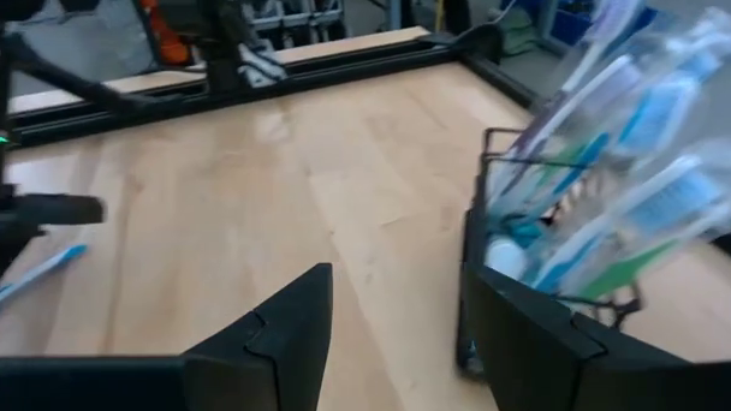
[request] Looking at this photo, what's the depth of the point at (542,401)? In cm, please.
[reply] Roughly 6.8 cm.
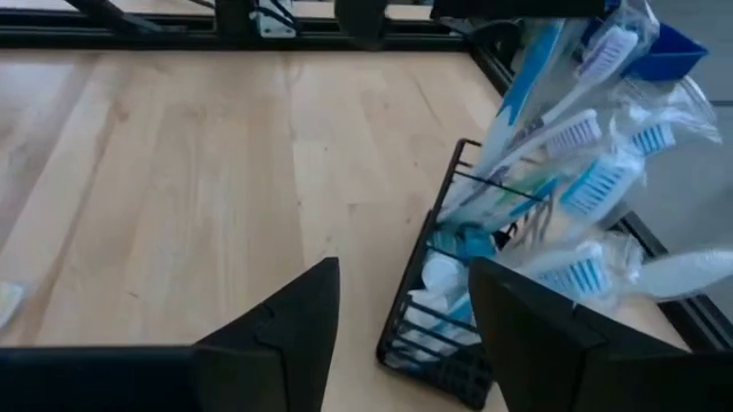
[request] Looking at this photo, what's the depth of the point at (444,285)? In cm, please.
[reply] Roughly 22.2 cm.
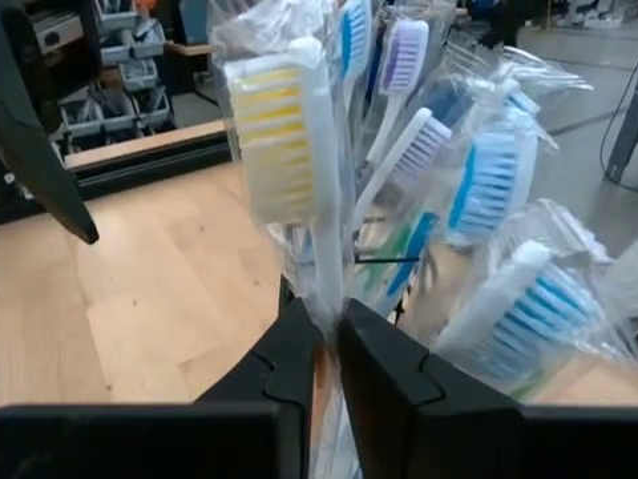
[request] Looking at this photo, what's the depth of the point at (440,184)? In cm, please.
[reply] Roughly 12.1 cm.
